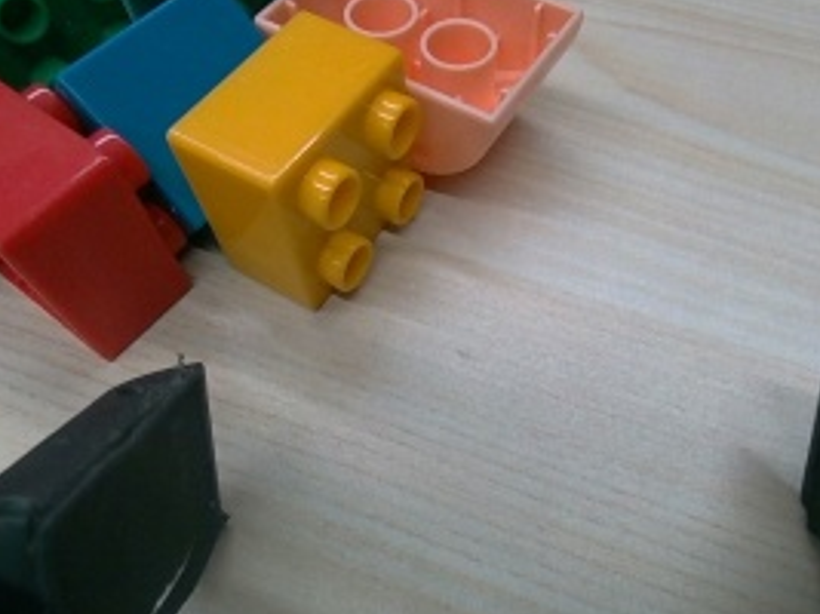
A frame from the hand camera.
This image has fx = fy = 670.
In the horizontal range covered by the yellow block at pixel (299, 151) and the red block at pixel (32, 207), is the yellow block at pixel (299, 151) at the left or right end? Right.
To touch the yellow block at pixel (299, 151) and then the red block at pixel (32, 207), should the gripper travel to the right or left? Left.
